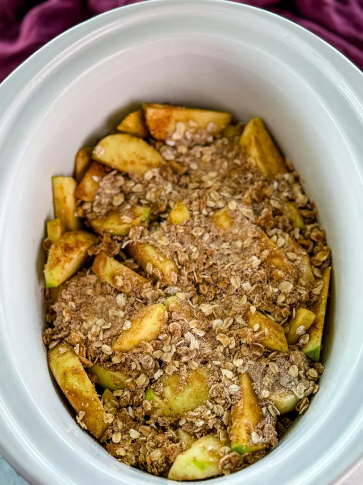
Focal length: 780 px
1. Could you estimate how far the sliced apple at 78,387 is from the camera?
46.7 centimetres.
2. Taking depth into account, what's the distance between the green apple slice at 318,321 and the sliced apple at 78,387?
15.3 centimetres.
